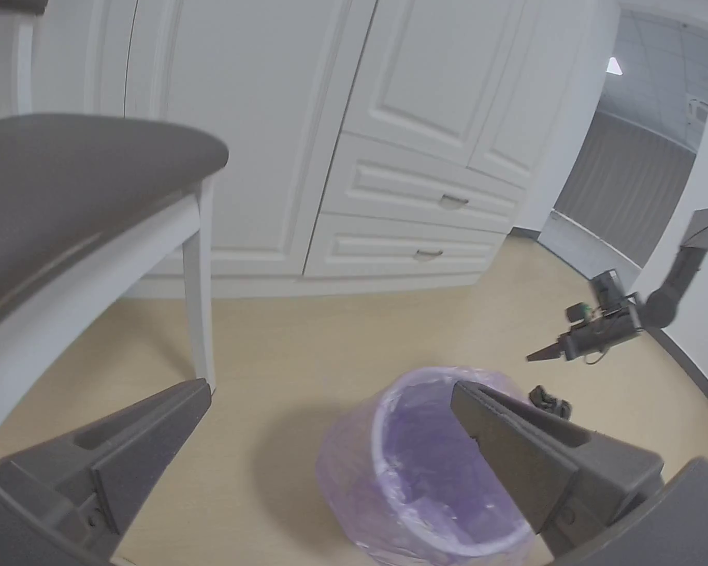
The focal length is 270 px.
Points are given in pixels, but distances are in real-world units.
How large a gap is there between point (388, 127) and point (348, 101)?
10.9 centimetres

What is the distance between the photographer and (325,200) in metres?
0.572

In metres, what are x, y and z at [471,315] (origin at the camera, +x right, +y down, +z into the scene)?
(0.423, 0.122, 0.937)

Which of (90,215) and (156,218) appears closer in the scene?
(90,215)

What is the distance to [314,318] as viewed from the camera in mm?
703

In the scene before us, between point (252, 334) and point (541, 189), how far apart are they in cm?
235.7

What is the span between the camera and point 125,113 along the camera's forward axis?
0.967 feet

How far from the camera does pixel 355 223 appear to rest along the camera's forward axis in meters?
0.649

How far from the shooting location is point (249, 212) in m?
0.517

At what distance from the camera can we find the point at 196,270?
0.903 ft

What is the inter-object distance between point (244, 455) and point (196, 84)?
2.034 feet

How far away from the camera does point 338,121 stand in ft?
1.533

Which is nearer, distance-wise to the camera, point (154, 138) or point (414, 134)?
point (154, 138)

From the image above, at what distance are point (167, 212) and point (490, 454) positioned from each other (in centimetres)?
25.3

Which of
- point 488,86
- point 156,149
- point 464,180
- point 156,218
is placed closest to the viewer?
point 156,149

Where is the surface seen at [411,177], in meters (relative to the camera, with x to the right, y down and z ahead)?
(0.145, -0.256, 0.626)

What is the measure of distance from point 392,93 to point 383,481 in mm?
621

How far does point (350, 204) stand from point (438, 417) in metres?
0.465

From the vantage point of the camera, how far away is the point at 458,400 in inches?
3.75

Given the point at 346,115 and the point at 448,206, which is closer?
the point at 346,115

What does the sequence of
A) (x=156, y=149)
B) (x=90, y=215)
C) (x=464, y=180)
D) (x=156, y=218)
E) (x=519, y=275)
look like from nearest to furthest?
(x=90, y=215)
(x=156, y=149)
(x=156, y=218)
(x=464, y=180)
(x=519, y=275)

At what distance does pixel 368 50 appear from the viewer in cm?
39.3

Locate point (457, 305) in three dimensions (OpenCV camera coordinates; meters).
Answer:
(0.378, 0.087, 0.961)
